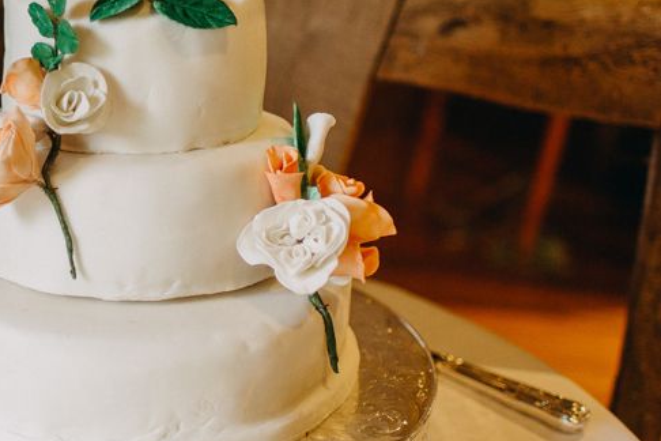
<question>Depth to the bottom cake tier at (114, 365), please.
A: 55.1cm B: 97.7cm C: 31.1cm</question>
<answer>B</answer>
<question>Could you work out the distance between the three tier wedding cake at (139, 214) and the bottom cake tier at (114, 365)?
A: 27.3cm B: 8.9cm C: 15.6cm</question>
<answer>B</answer>
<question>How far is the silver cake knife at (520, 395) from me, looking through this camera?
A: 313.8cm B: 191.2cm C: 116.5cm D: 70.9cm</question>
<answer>C</answer>
